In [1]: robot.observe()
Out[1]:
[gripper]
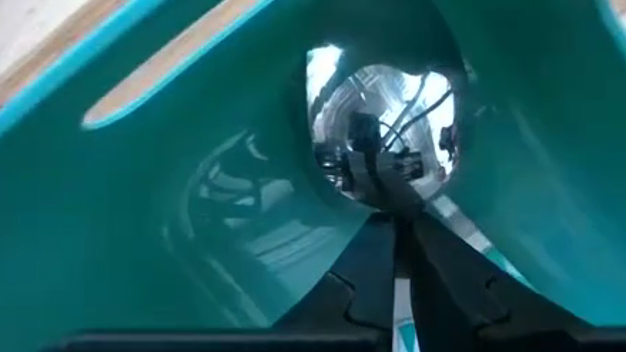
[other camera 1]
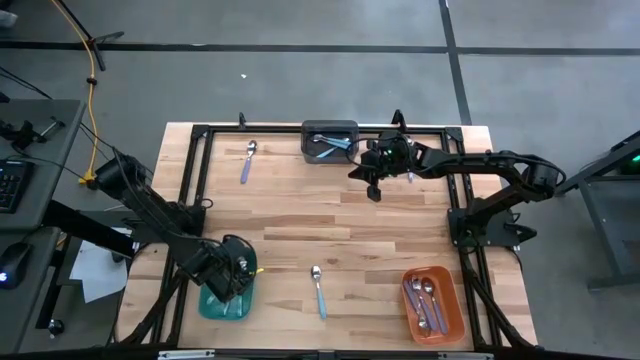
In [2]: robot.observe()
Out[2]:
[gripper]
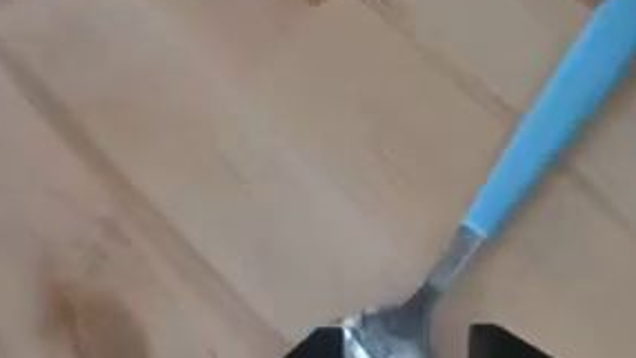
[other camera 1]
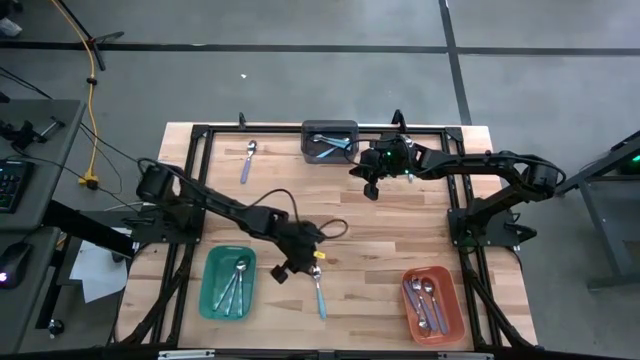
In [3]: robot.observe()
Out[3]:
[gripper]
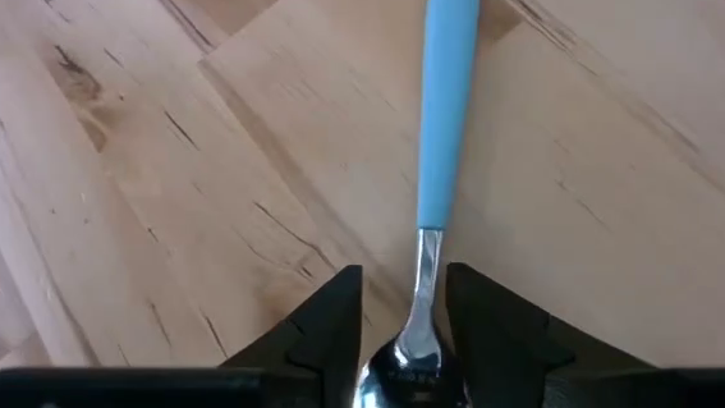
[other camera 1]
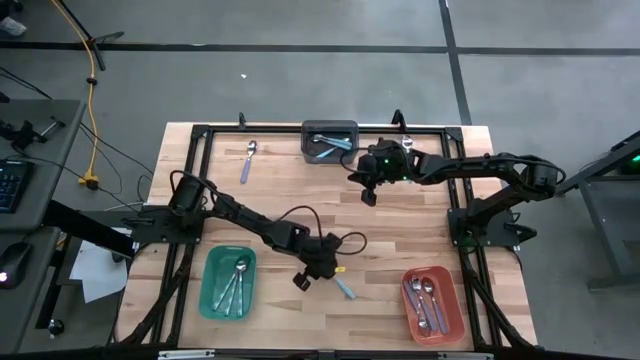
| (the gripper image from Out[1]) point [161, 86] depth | 14.0 cm |
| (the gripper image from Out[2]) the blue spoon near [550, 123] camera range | 17.8 cm |
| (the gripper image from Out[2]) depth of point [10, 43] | 20.3 cm |
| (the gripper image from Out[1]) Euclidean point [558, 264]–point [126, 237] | 14.0 cm |
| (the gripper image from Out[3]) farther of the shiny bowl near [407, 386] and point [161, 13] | point [161, 13] |
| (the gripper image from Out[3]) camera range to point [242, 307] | 11.0 cm |
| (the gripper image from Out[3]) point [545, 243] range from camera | 9.9 cm |
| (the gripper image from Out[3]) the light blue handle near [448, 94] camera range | 10.2 cm |
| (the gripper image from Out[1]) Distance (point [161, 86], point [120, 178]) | 3.1 cm |
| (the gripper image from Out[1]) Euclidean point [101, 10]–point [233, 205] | 6.9 cm |
